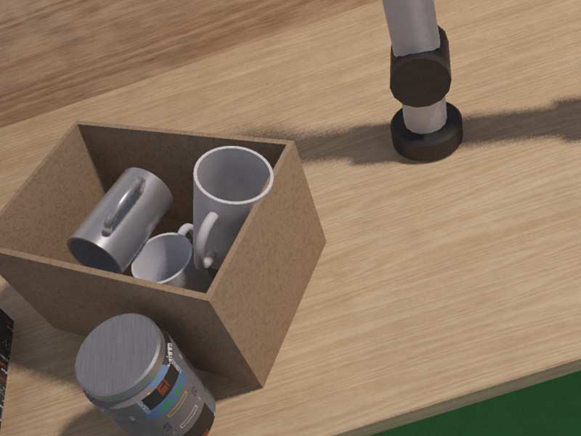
(1) Going by depth from the camera, is the mug @ (229,184) the nearer one relative to the jar @ (143,379)? (Y/N)
Solution: N
(2) Which is further off, the spot at (57,397) or the spot at (362,421)?
Solution: the spot at (57,397)
(3) Is the spot at (266,352) nearer than 60 inches to the camera or not? (Y/N)
Solution: Y
(4) Range to the spot at (256,374)? I need it in inches.
Solution: ~24.6 inches
(5) Is the spot at (184,168) at a shallower depth than the spot at (287,216)? (Y/N)
Solution: N
